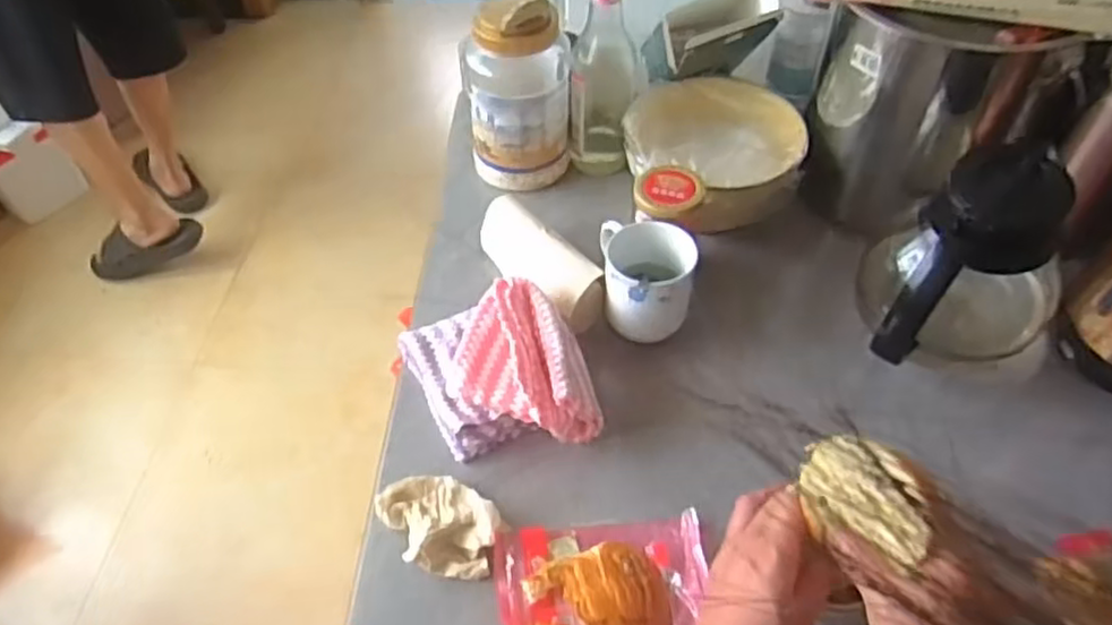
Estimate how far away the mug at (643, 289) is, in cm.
70.8
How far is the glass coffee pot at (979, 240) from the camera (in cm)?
64.0
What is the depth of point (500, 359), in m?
0.647
